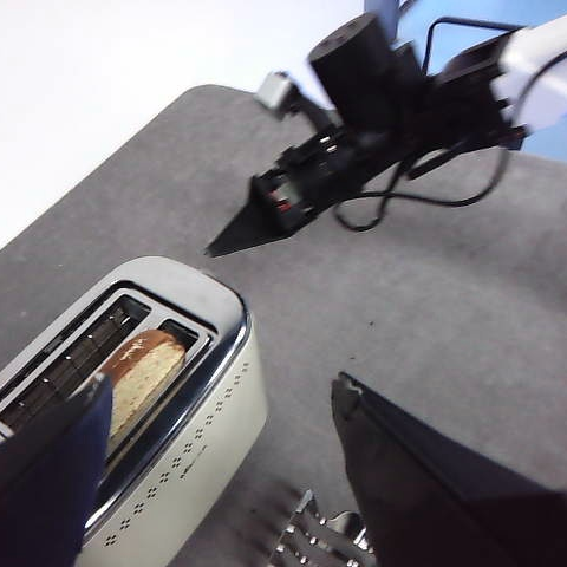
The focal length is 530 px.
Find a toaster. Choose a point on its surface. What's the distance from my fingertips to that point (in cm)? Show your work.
Where the fingertips would meet: at (223, 392), depth ≈ 13.3 cm
Toaster: at (193, 437), depth ≈ 40.6 cm
Ahead = object depth - fingertip depth = 40.6 - 13.3 = 27.3 cm
Right of the fingertips ≈ -2.3 cm
Down from the fingertips ≈ 9.0 cm
Total distance = sqrt(ahead^2 + right^2 + down^2) = sqrt(27.3^2 + (-2.3)^2 + 9.0^2) = 28.8 cm
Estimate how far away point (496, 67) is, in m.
0.37
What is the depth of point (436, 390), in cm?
56.4
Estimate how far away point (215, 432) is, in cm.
43.7
